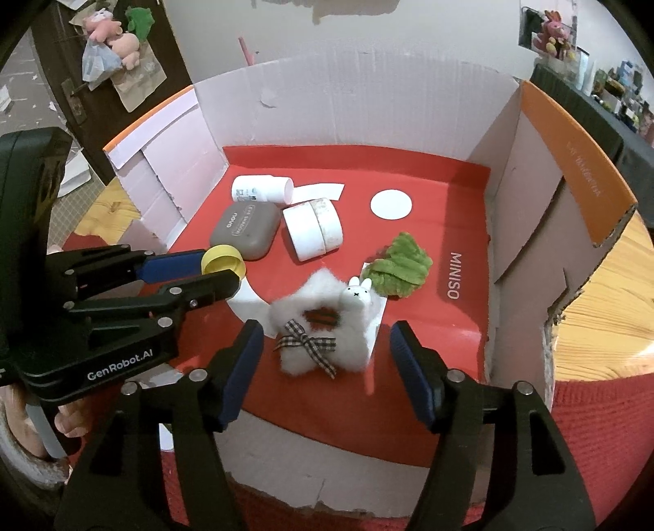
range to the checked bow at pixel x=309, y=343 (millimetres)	122
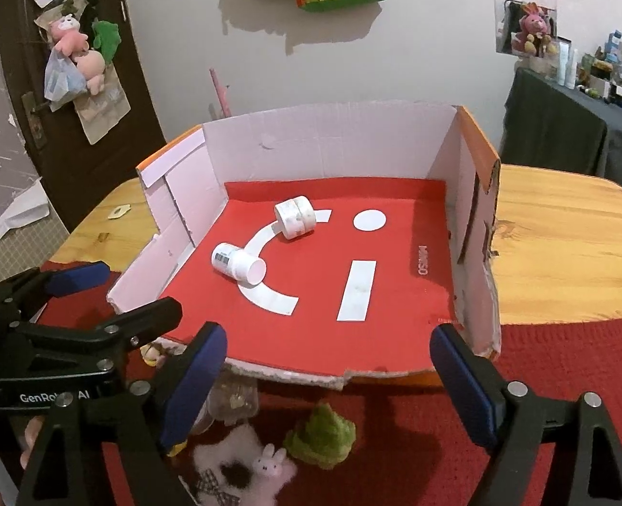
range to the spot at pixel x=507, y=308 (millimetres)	192
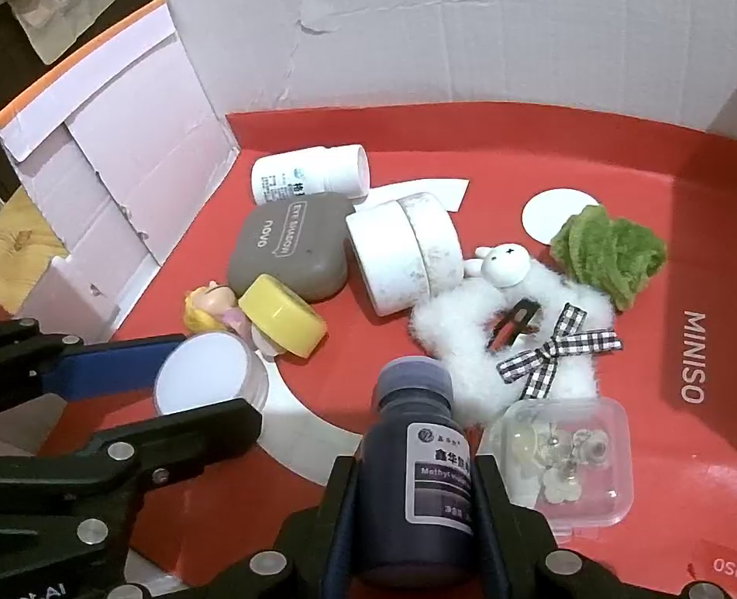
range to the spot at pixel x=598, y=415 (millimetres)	108
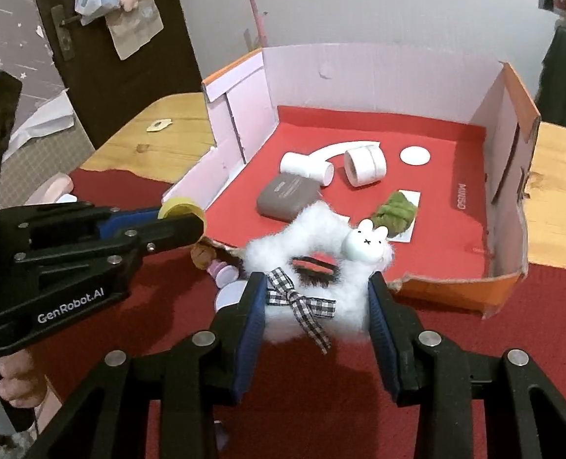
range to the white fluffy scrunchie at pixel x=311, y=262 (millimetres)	127
